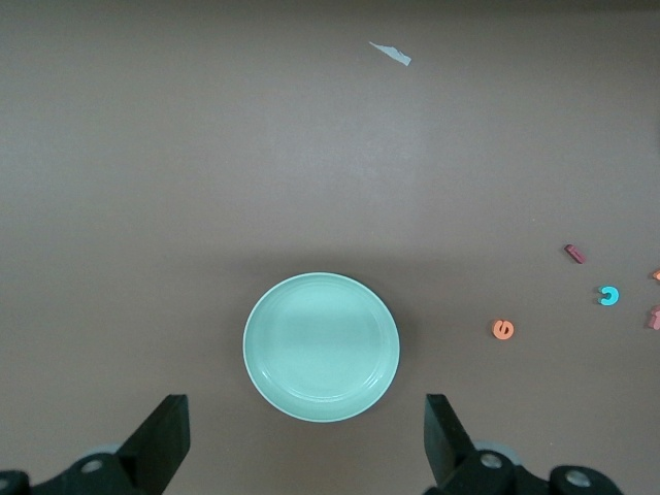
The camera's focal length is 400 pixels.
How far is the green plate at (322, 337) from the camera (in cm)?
50.3
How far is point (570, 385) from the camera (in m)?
0.521
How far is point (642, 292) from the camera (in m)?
0.503
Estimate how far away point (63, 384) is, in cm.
54.9
